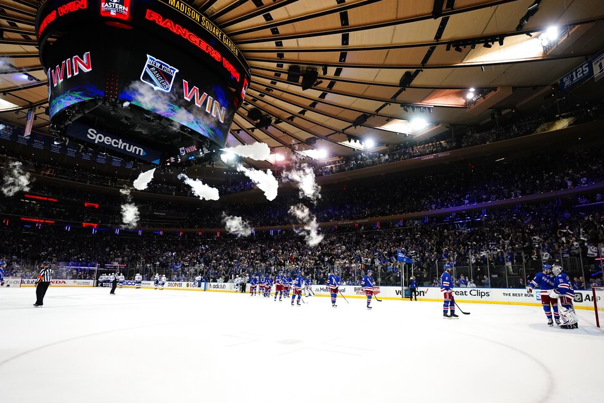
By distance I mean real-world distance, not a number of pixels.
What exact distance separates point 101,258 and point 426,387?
45.8 m

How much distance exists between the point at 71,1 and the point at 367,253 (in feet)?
89.5

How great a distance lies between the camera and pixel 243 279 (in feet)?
102

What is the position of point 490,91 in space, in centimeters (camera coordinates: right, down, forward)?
(1128, -659, 2096)

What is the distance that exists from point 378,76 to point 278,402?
15597 mm

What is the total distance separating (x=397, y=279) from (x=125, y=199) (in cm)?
3929

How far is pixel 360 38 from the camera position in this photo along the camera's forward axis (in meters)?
13.3

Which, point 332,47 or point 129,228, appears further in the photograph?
point 129,228

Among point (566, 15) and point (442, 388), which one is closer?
point (442, 388)

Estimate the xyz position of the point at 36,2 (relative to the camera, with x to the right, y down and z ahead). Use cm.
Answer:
(-863, -646, 1109)

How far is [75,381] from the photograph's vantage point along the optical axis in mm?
4085

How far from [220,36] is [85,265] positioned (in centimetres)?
3449

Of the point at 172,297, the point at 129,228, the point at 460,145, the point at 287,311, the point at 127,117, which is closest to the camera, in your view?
the point at 127,117

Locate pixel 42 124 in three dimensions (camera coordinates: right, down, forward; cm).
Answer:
(-1720, -509, 2250)

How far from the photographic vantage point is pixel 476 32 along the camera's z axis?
13546 millimetres

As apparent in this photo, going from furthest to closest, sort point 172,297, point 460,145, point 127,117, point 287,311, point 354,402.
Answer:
point 460,145 → point 172,297 → point 287,311 → point 127,117 → point 354,402

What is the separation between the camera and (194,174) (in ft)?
156

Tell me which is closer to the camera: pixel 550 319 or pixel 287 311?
pixel 550 319

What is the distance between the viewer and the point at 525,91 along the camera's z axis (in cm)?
2316

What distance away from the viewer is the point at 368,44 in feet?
44.8

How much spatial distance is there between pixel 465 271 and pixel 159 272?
28.6 m

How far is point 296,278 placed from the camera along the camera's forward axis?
18.7 m

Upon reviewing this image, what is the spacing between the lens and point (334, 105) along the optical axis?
1870 cm
